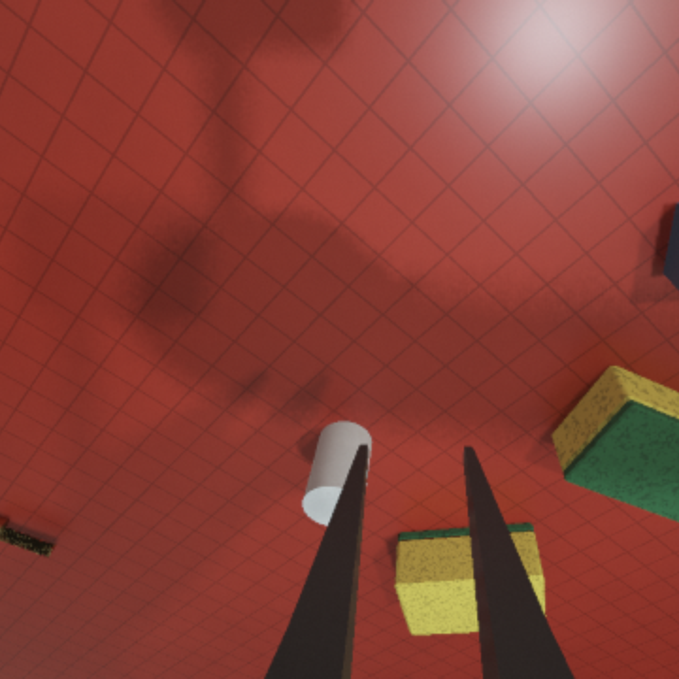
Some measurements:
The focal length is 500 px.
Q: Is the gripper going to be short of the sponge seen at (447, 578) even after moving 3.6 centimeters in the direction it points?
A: Yes.
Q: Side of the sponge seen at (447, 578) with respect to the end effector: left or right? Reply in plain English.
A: To center on the sponge seen at (447, 578), the arm must translate right.
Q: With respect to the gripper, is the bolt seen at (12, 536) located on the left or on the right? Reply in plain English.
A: To bring the tool in line with the bolt seen at (12, 536), nudge it left.
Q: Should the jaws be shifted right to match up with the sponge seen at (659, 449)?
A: Yes.
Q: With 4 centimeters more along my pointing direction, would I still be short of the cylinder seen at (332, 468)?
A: Yes.
